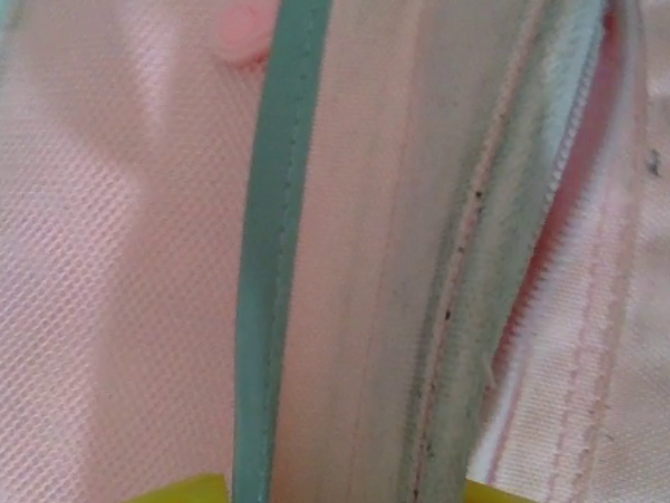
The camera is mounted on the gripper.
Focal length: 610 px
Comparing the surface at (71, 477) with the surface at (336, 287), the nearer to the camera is the surface at (336, 287).
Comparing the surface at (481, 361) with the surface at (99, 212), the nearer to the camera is the surface at (481, 361).
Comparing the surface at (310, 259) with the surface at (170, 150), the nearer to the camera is the surface at (310, 259).
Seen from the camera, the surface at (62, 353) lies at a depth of 112 mm.
